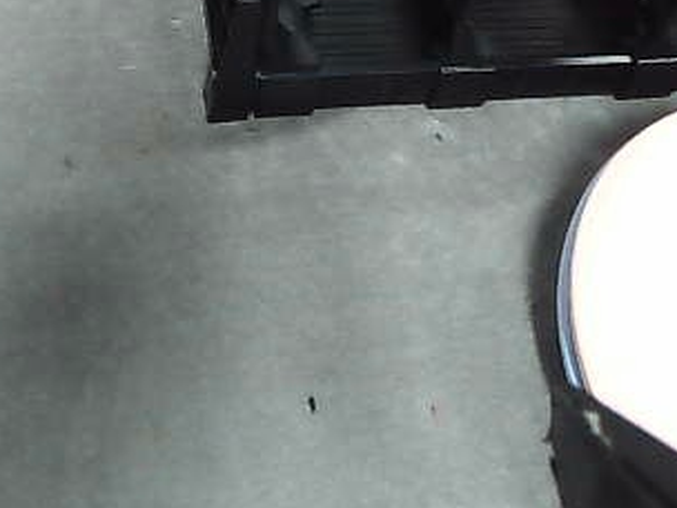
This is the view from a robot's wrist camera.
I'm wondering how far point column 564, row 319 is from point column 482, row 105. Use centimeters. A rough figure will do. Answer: They're about 10 cm apart.
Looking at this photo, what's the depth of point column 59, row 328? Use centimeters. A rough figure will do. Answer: I'd say 34 cm.
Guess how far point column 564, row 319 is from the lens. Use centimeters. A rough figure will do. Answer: I'd say 37 cm.
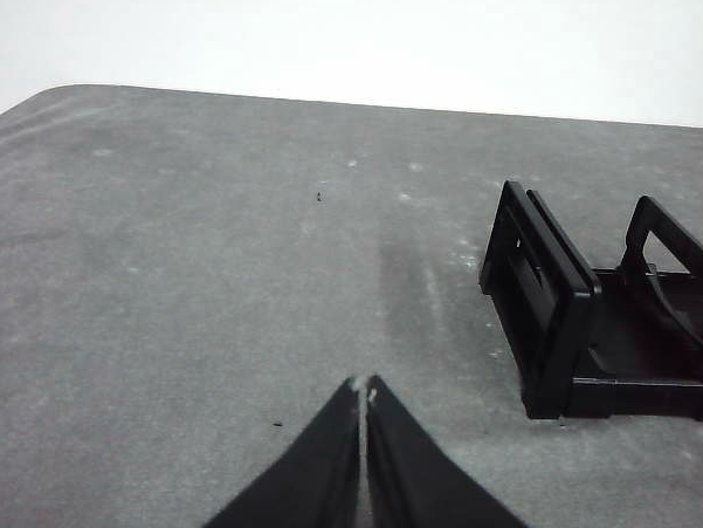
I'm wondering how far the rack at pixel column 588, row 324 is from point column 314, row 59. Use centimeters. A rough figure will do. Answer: They're about 55 cm apart.
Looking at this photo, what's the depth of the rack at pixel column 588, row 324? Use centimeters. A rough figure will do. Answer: I'd say 24 cm.
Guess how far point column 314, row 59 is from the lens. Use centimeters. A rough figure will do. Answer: I'd say 68 cm.
